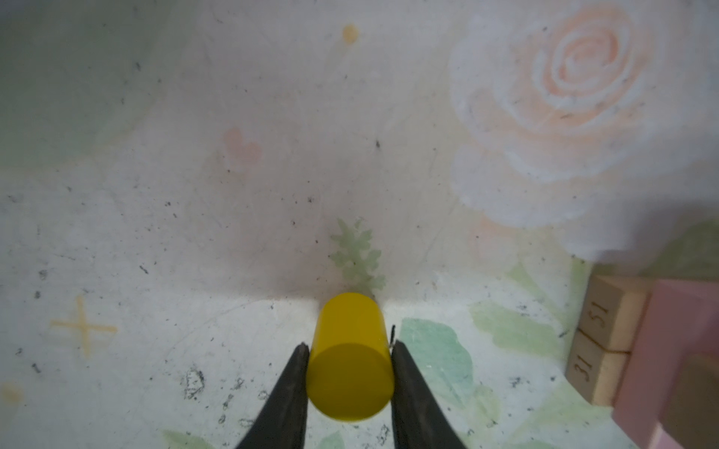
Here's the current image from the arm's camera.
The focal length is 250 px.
Out of the surface at (226, 178) and the surface at (52, 410), closest to the camera is the surface at (226, 178).
Along the camera's viewing axis, the surface at (265, 369) is 5 in out.
From the camera's viewpoint, the closer of the surface at (95, 270) and the surface at (597, 29) is the surface at (597, 29).
The estimated depth of the surface at (585, 308) from the camera is 4 in.
In camera coordinates, the surface at (534, 131) has a depth of 4 in.
The real-world distance between the surface at (52, 410) and the surface at (226, 178) is approximately 6 in.
